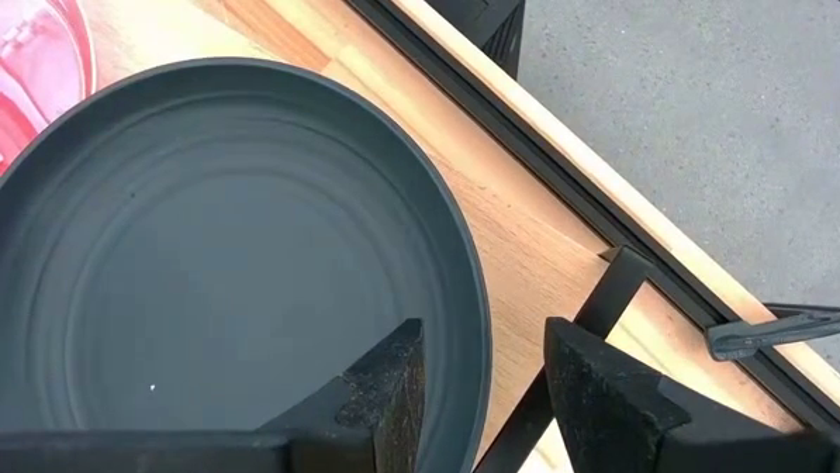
[request] Measure how far the black plate at column 232, row 225 sits above or below the gripper's centerline in the wrist view. Give it in mm.
[reply] 4 up
[request] The black plate at column 232, row 225 sideways from the fingers: how far? Give it in mm.
[reply] 95 to the left
[request] What's the approach distance from the fingertips to the black plate at column 232, row 225? Give it in mm. Leave out the unit.
[reply] 76
